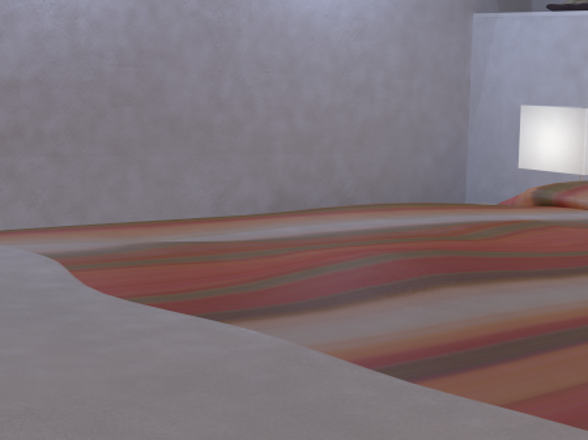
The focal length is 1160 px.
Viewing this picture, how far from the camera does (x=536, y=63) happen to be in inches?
144

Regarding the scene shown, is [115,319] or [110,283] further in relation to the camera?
[110,283]

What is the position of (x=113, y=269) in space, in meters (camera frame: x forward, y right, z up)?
(1.26, -0.19, -0.05)

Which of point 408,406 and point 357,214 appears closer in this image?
point 408,406

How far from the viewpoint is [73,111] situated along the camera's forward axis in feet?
9.97

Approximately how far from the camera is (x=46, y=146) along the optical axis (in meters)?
3.01

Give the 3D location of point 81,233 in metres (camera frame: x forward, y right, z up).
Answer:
(1.55, -0.27, -0.01)

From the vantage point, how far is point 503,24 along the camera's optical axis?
12.4 feet

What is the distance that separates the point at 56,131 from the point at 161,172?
0.33 metres

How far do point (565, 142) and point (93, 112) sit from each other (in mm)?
1224

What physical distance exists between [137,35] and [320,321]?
2.23m

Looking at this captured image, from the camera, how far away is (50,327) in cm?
90

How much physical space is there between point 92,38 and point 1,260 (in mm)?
1937

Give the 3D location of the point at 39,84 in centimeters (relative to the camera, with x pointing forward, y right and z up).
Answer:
(297, -64, 34)

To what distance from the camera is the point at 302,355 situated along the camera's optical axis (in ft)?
2.71

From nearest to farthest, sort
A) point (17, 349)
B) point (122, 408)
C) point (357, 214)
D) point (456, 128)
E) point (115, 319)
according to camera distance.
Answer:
point (122, 408) → point (17, 349) → point (115, 319) → point (357, 214) → point (456, 128)

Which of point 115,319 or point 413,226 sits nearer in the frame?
point 115,319

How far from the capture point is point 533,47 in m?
3.67

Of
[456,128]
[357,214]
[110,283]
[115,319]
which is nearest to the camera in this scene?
[115,319]

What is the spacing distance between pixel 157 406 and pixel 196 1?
2.62 metres

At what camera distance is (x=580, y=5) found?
3.58 metres

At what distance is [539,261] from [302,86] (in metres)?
2.17

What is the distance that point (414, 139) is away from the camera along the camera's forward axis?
3.78 meters
